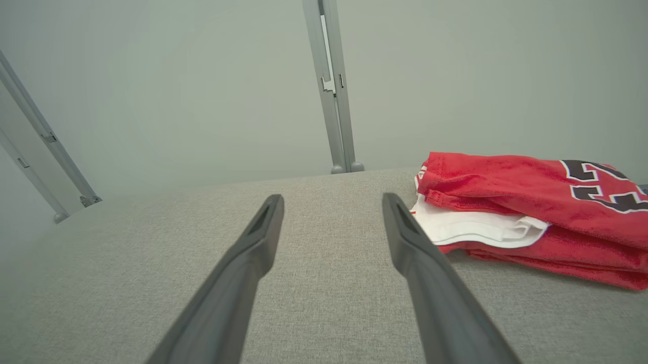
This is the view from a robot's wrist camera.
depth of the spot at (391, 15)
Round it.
approx. 46 cm

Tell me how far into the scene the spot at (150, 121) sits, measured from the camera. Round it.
approx. 61 cm

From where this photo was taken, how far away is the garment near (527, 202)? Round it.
approx. 21 cm

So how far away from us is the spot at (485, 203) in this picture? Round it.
approx. 24 cm

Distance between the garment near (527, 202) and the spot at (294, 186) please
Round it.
approx. 30 cm

